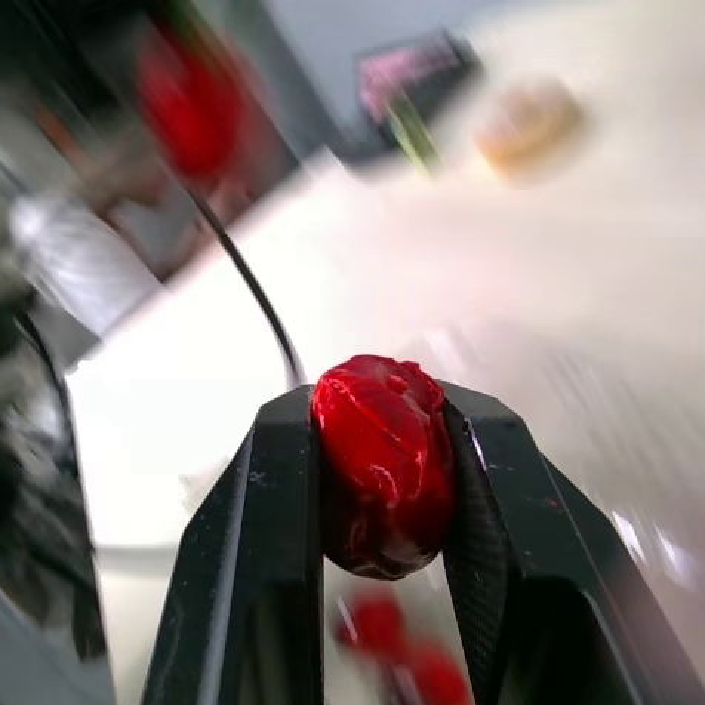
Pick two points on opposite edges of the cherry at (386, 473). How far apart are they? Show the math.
Actual span ≈ 3.0 cm
Edges: (375, 355), (396, 578)
Span in pixels = sqrt((396 - 375)^2 + (578 - 355)^2) = 224 px
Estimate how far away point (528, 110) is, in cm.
47.5
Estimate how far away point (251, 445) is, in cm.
7.1
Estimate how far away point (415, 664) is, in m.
0.219
